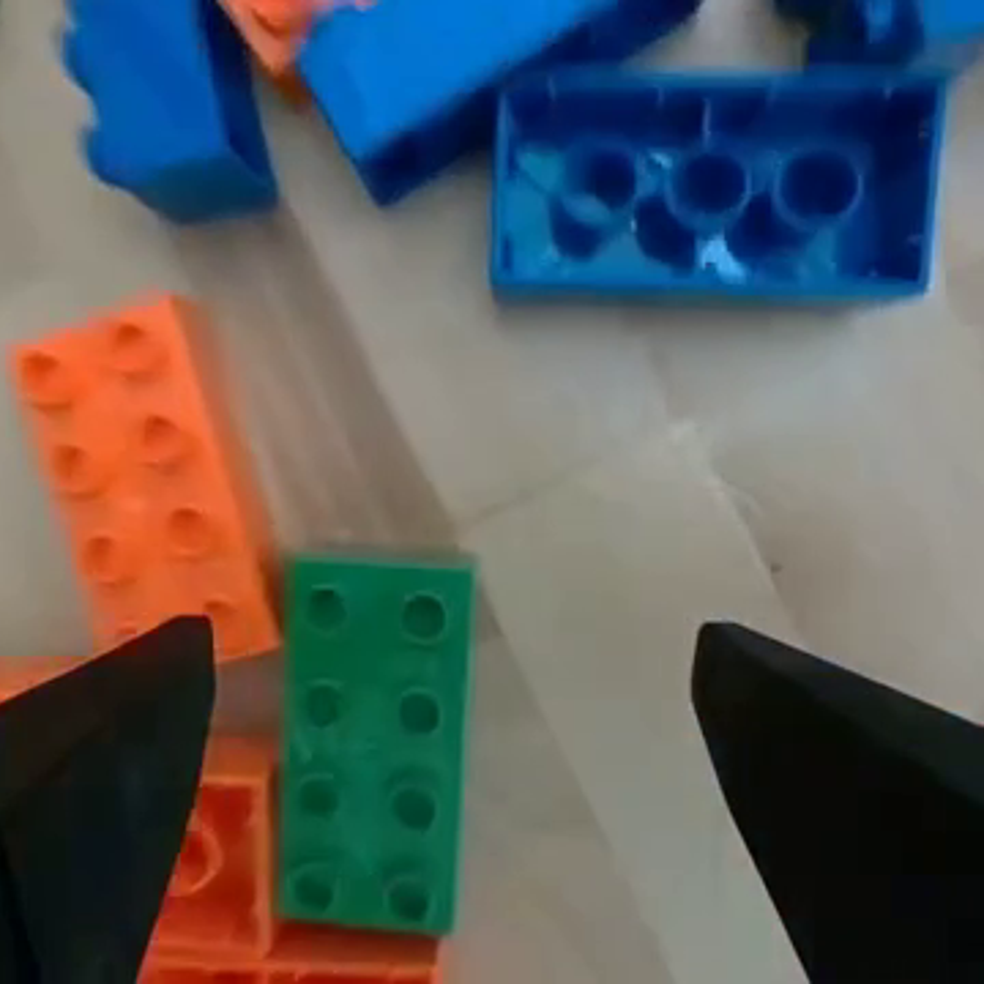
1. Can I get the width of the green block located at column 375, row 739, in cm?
3.1 centimeters
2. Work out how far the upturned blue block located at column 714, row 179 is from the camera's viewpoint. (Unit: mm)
134 millimeters
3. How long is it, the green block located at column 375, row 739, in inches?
2.5 inches
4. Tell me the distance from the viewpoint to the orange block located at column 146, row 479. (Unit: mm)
151 millimeters
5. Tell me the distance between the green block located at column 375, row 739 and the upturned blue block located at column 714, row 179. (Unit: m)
0.104 meters
